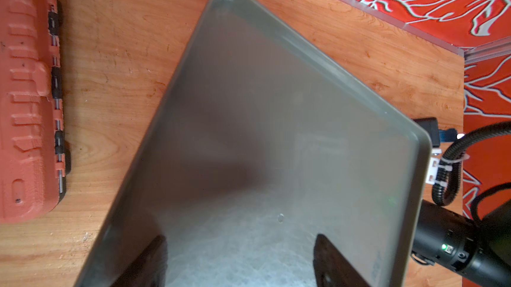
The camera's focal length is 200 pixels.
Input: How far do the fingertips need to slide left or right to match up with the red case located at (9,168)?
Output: 21.9 centimeters left
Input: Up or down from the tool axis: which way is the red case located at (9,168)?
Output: down
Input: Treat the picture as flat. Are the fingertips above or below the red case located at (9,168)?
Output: below
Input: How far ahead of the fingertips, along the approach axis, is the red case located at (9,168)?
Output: 9.2 centimeters
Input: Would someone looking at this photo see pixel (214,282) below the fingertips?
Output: yes
